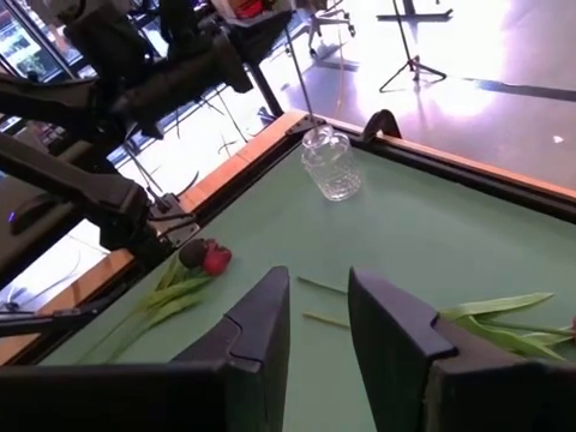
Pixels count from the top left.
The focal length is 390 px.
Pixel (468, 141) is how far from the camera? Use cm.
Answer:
184.1
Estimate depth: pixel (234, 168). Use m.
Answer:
0.778
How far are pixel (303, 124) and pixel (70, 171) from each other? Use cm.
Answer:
41.5
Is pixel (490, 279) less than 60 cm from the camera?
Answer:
Yes.
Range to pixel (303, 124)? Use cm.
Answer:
76.3
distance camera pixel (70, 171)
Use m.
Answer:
0.555
